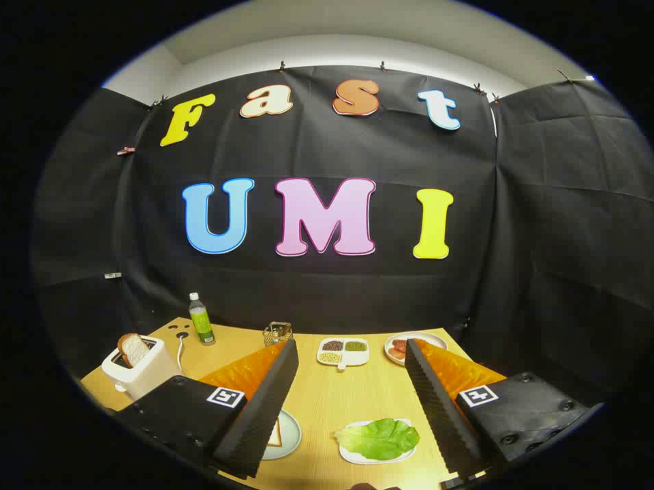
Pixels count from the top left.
Q1. The green bottle seen at x=201, y=320 vs the wooden table seen at x=350, y=401, which is nearer the lens?
A1. The wooden table

Q2. Estimate the camera's range to the spot at pixel x=334, y=341. Measure in cm.
A2. 68 centimetres

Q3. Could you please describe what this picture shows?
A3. A wide-angle view past two black and orange gripper fingers shows a wooden table with a toaster holding bread, a bottle, a leafy green on a white plate and other dishes, in front of a black backdrop with colourful letters spelling "Fast UMI".

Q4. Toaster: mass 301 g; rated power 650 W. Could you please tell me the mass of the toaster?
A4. The toaster's mass is 301 g.

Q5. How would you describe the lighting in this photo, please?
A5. Bright, even indoor lighting.

Q6. Checking: how far is the spot at pixel x=340, y=214 from my camera right now? Measure in cm.
A6. 78 centimetres

